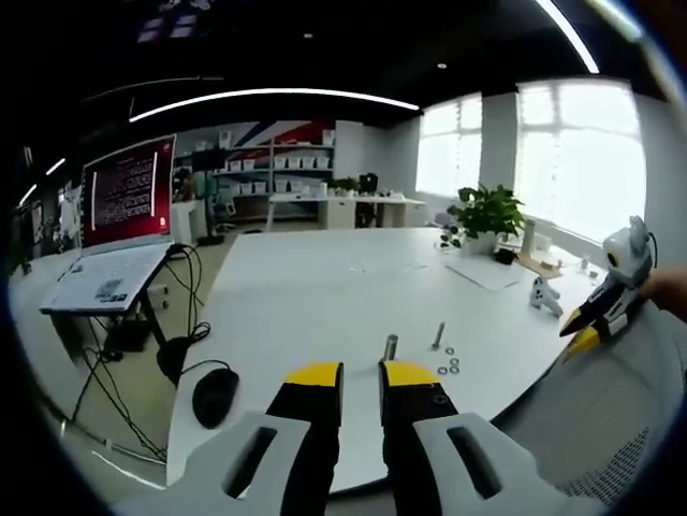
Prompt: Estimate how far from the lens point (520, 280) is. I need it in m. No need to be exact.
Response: 0.76 m

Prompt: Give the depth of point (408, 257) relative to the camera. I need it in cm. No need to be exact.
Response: 93 cm

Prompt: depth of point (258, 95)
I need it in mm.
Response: 4039 mm

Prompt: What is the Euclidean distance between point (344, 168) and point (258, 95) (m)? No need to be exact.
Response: 3.08 m

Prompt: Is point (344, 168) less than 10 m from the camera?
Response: yes

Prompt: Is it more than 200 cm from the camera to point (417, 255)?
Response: no

